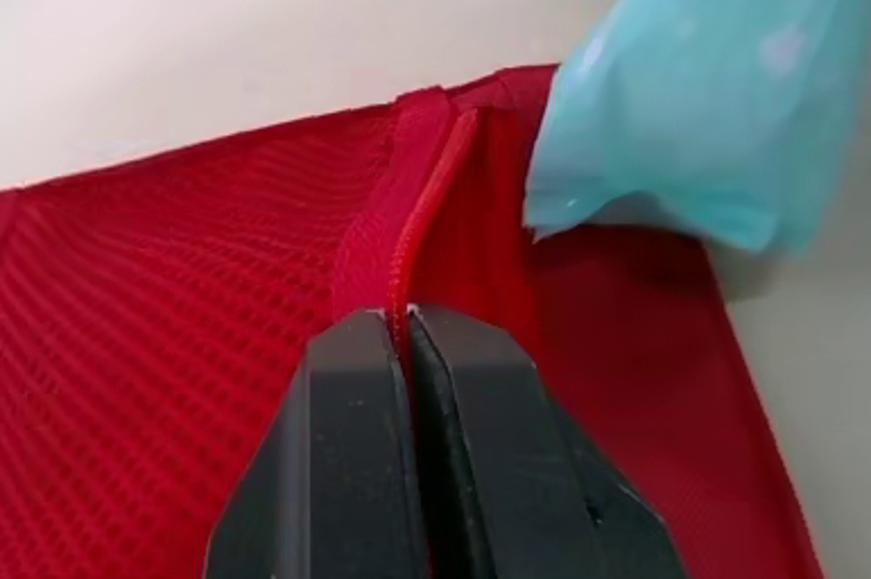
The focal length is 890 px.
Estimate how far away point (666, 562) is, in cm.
6.0
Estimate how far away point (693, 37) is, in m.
0.129
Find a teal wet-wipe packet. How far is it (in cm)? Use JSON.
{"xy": [704, 111], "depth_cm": 12.6}
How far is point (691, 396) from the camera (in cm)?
12.5
